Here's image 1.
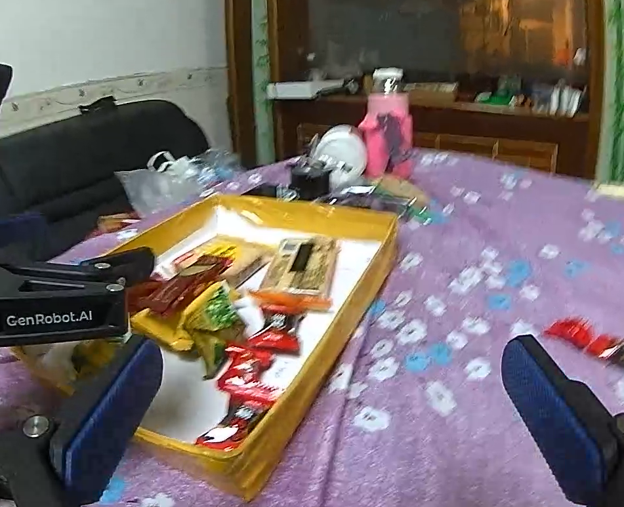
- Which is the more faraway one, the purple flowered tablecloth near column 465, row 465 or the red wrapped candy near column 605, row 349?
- It would be the red wrapped candy.
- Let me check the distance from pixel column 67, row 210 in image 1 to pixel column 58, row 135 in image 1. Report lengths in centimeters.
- Close to 27cm.
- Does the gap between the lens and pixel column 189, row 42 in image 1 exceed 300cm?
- No.
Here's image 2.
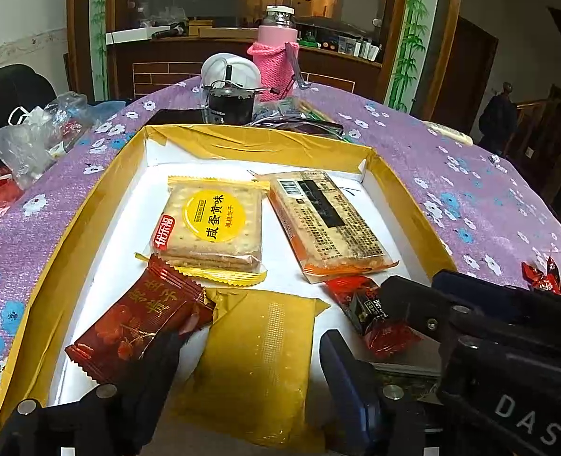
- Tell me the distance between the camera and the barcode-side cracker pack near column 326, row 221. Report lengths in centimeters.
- Its depth is about 21cm.
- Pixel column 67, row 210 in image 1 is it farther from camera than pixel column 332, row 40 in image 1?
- No.
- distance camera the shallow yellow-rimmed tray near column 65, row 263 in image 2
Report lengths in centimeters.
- I'd estimate 12cm.
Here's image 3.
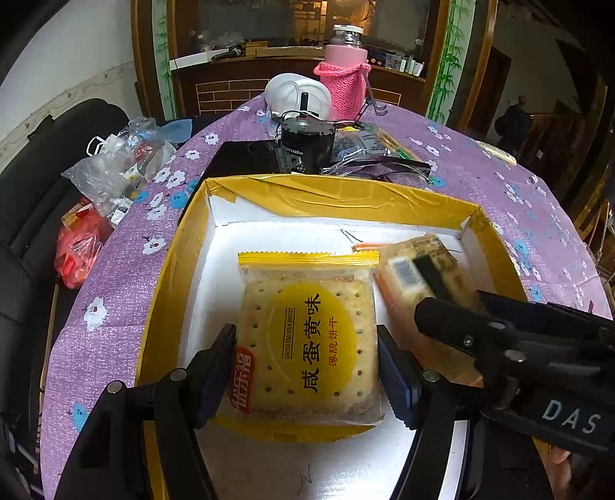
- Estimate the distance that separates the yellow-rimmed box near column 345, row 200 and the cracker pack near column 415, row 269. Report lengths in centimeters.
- That's roughly 7cm.
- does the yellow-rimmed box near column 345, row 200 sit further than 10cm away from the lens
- Yes.
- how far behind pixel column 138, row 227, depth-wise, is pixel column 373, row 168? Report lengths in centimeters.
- by 6cm
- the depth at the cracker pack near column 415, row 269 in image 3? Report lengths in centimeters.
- It's about 15cm away.
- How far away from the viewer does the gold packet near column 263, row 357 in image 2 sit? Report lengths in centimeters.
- About 11cm.
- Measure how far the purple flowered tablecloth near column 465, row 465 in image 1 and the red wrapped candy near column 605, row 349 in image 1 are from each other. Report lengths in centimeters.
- Best guess: 15cm.
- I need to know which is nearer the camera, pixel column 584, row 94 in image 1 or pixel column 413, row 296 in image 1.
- Pixel column 413, row 296 in image 1, it seems.
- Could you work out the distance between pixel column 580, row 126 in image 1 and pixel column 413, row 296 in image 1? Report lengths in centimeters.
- Somewhere around 109cm.
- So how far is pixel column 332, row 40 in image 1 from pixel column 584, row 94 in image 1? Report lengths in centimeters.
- Best guess: 104cm.
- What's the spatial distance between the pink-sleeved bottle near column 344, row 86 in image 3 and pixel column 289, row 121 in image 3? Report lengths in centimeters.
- 16cm
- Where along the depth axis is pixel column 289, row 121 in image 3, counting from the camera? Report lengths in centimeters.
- Roughly 21cm.
